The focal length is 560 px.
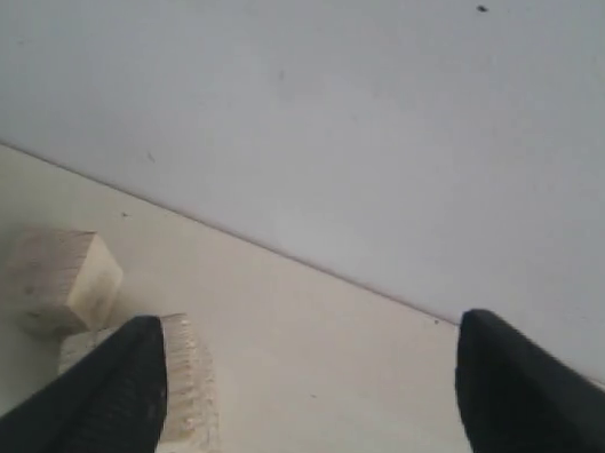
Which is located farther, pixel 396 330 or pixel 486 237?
pixel 396 330

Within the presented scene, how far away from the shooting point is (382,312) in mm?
270

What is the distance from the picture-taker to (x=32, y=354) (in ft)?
0.914

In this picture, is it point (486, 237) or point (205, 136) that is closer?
point (486, 237)

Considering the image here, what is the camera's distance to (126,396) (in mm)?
100

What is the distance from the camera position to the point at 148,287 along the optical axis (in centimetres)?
29.4

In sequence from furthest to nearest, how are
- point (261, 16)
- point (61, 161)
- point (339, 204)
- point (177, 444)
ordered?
point (61, 161) > point (339, 204) > point (177, 444) > point (261, 16)

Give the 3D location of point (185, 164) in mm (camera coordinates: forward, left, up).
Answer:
(271, 56, 30)

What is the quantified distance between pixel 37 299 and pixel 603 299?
0.748 ft

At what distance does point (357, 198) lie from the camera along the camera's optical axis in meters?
0.224

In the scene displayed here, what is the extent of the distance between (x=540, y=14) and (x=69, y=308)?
216 mm

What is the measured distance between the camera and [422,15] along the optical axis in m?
0.144

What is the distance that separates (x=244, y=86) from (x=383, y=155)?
2.20 inches

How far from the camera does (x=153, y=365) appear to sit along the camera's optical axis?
11.4cm

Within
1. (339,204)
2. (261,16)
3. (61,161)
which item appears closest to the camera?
(261,16)

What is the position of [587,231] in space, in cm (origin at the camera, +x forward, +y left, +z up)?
(17.8, -8.9, -0.2)

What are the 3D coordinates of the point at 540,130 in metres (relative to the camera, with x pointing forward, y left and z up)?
(0.156, -0.066, 0.026)

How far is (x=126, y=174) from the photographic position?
315 mm

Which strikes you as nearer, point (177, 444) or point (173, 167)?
point (177, 444)

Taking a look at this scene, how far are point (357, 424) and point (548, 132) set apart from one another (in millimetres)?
147

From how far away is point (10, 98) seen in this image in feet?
1.012

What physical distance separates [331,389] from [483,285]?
0.262 ft

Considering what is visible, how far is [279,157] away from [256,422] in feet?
0.374
